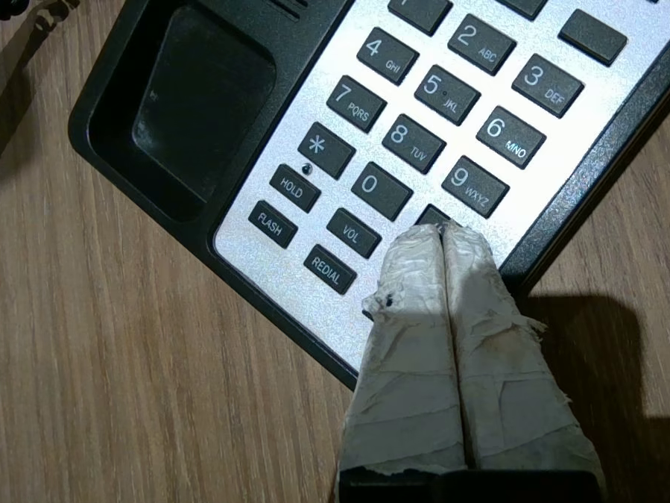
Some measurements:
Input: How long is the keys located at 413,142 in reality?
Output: 1.4 cm
